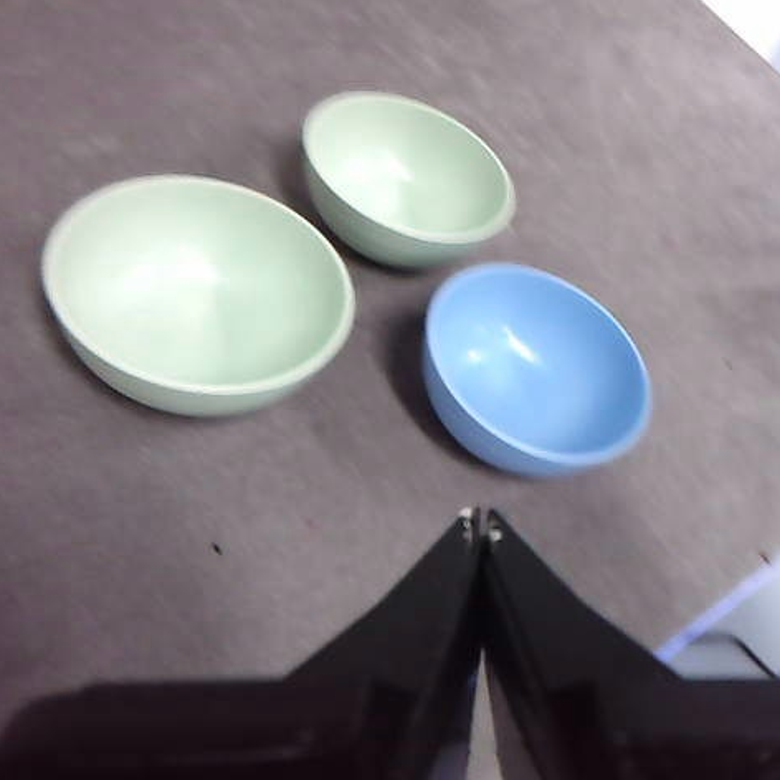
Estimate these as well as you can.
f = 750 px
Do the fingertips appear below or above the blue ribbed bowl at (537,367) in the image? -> below
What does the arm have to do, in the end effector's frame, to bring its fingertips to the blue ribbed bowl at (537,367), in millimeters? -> 38 millimeters to the right, 87 millimeters down, 341 millimeters forward
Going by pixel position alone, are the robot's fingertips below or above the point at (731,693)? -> above
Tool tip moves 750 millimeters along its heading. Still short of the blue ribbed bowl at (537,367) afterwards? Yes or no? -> no
